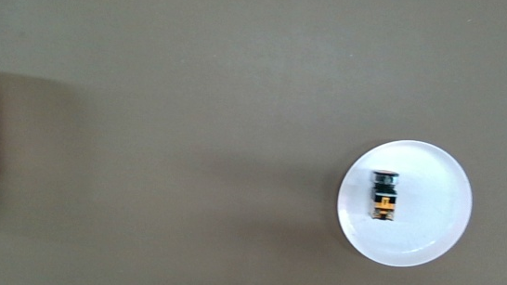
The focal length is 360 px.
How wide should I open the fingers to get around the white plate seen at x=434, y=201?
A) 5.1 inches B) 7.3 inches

B) 7.3 inches

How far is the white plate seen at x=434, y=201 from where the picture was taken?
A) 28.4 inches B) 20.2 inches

B) 20.2 inches

